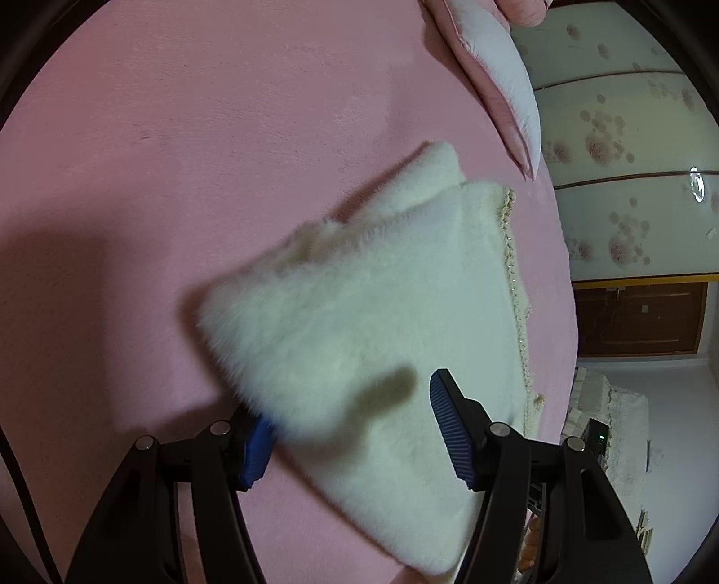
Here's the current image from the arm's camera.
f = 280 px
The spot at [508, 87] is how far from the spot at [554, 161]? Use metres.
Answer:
approx. 1.427 m
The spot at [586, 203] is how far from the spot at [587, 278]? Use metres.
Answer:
approx. 0.507 m
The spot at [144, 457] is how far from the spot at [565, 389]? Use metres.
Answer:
approx. 0.945 m
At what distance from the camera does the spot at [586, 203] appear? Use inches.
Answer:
approx. 47.6 in
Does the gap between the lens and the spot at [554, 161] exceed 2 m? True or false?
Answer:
false
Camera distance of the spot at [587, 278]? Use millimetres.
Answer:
approx. 1397 mm
